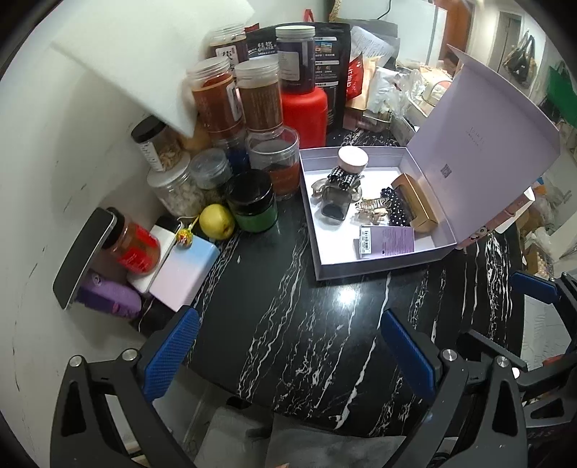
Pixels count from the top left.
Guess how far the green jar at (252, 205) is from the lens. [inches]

Approximately 11.9 in.

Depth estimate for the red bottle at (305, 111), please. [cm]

Around 30.6 cm.

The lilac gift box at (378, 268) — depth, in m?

Estimated at 0.301 m.

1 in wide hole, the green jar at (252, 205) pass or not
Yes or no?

No.

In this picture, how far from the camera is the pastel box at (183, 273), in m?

Roughly 0.303 m.

